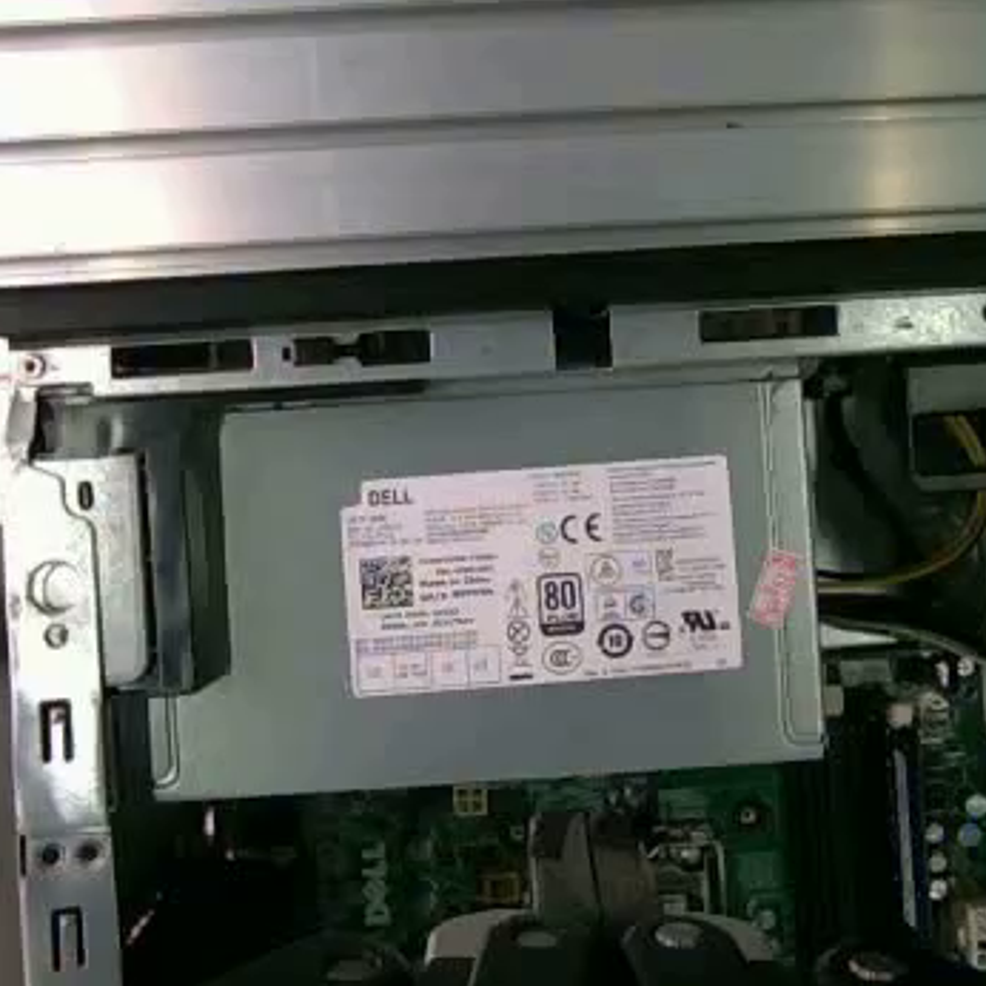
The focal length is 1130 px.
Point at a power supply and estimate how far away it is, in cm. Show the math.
Pixel: (522, 588)
Opposite edges: (228, 599), (808, 560)
Apparent size = √((808 − 228)² + (599 − 560)²) = 581 px
Real size ≈ 11.5 cm
Depth = focal length × real size ÷ apparent size = 1130 × 11.5 ÷ 581 = 22.4 cm
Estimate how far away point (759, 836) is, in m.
0.364
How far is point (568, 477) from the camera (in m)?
0.225
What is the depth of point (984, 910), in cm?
34.4
